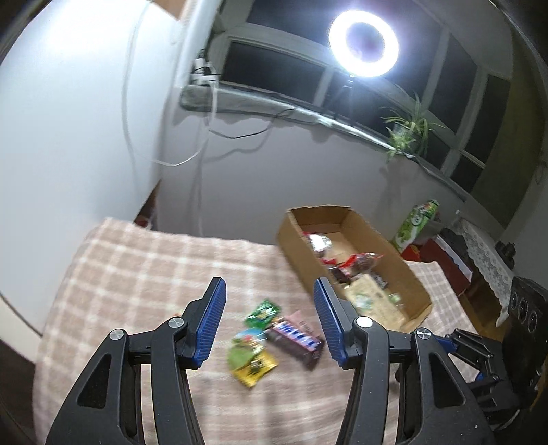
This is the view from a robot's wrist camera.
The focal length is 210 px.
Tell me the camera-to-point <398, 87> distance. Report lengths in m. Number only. 1.116
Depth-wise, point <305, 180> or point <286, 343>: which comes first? point <286, 343>
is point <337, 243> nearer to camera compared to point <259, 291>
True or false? false
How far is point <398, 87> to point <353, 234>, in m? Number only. 1.526
